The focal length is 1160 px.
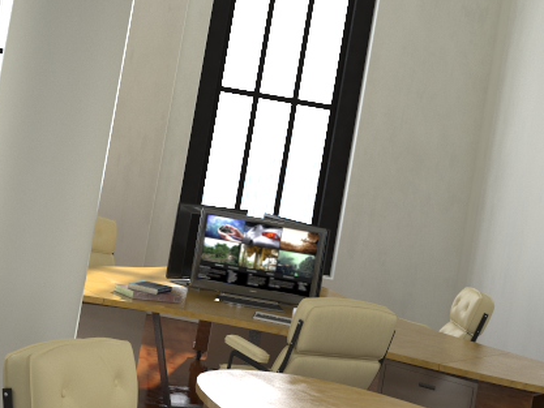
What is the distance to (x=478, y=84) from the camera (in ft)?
38.2

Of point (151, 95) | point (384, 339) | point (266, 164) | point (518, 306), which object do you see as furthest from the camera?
point (266, 164)

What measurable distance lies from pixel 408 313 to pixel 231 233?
4.60m

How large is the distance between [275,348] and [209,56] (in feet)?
12.3

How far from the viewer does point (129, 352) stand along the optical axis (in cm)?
373

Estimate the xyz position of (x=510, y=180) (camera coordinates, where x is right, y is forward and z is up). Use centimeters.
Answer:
(204, 1058, 22)

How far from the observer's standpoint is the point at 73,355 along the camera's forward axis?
342 centimetres

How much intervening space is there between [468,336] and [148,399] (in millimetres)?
2239

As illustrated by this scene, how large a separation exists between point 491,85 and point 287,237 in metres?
4.70

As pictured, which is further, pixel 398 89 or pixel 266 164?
pixel 266 164

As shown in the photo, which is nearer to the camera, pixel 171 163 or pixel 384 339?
pixel 384 339

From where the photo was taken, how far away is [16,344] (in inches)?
184

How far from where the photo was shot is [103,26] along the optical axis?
4.70 meters

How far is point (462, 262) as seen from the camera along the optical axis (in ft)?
38.1

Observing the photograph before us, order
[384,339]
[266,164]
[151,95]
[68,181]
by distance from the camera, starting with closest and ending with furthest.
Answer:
[68,181] → [384,339] → [151,95] → [266,164]

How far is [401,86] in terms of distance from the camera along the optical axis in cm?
1155

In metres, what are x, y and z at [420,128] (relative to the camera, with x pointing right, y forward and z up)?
(1.41, 11.59, 0.75)

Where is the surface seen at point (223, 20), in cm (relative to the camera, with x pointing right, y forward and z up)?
(-48, 1149, 183)

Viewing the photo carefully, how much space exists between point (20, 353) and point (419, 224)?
8625mm

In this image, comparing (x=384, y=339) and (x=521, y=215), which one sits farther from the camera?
(x=521, y=215)

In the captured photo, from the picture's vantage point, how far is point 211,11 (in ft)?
37.6

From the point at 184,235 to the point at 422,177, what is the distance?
445cm

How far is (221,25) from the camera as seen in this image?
37.7 ft
